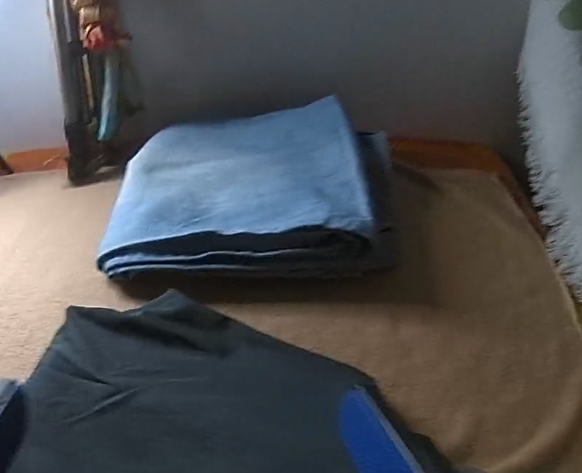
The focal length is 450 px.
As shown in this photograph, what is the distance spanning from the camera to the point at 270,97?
550 mm

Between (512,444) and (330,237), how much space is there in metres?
0.204

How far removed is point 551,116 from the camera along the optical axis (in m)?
0.409

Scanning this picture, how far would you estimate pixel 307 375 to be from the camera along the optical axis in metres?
0.276

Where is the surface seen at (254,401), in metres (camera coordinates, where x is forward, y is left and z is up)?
(0.259, 0.019, -0.100)

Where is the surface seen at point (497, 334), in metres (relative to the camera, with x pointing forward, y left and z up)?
(0.325, -0.170, -0.074)

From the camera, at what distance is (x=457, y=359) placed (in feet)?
1.008

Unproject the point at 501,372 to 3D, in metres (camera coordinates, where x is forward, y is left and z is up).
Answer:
(0.296, -0.162, -0.096)

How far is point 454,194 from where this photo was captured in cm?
47.2

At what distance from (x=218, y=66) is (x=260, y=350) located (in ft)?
1.222

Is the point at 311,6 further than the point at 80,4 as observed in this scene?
Yes

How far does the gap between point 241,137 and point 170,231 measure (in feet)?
0.576

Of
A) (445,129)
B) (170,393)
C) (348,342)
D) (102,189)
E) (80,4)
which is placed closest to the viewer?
(170,393)

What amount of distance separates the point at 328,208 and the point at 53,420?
256 millimetres

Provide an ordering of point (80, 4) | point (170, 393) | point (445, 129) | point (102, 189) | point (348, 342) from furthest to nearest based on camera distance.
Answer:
point (445, 129)
point (102, 189)
point (80, 4)
point (348, 342)
point (170, 393)

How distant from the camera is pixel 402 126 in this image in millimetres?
579

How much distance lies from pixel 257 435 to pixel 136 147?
0.414 m

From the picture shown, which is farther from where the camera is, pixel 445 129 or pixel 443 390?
pixel 445 129

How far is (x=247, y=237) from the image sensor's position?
34.0cm

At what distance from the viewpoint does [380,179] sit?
1.386ft

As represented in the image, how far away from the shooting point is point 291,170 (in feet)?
1.392

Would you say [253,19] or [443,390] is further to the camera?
[253,19]

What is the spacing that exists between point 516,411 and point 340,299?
0.166 m
